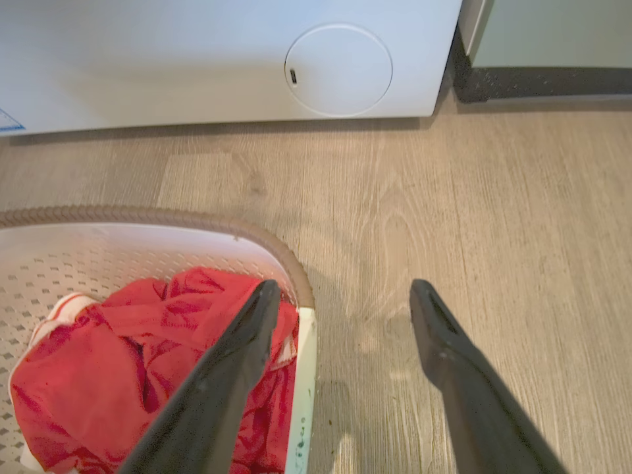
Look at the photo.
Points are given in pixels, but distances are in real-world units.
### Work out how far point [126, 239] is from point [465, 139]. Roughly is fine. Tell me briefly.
About 394 millimetres, straight-line.

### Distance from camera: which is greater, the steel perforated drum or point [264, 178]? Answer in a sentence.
I can't find the steel perforated drum in this picture.

